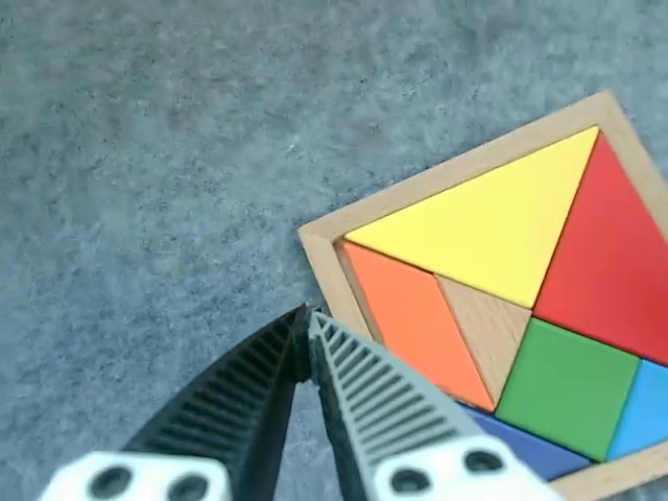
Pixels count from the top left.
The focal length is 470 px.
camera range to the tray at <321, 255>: 17.0cm
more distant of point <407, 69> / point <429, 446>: Point <407, 69>
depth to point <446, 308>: 16.0cm
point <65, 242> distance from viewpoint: 19.5cm
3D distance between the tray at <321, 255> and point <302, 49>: 8.7cm
